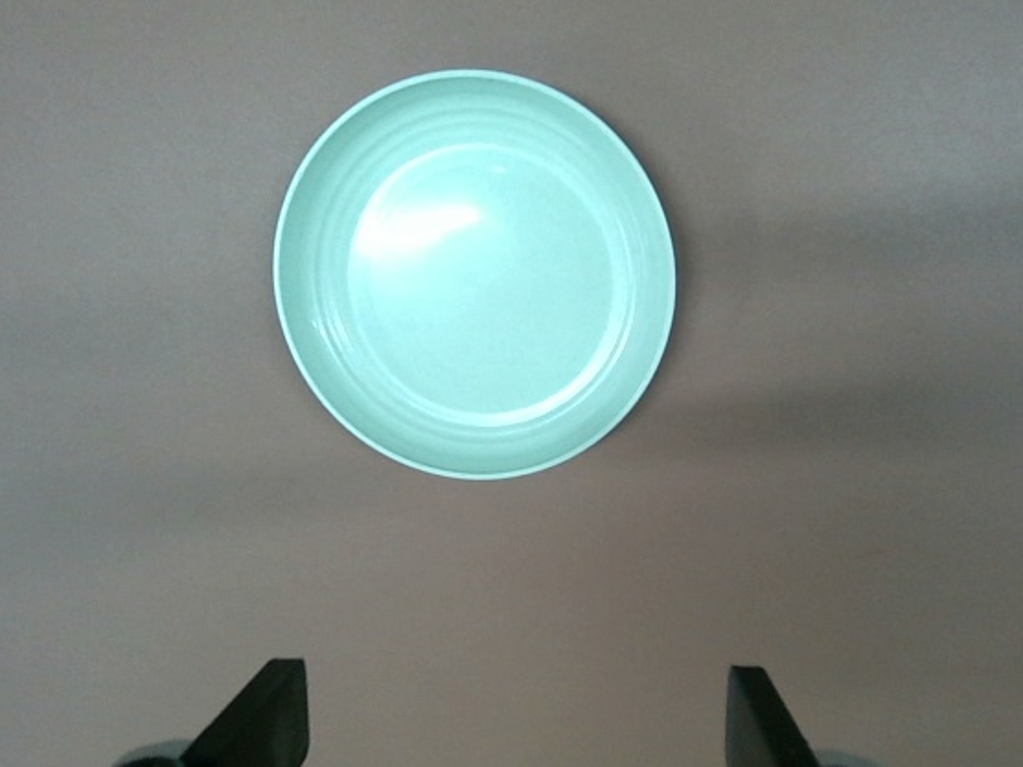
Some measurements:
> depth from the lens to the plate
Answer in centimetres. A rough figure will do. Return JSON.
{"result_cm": 37}
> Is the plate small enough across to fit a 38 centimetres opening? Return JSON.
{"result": true}
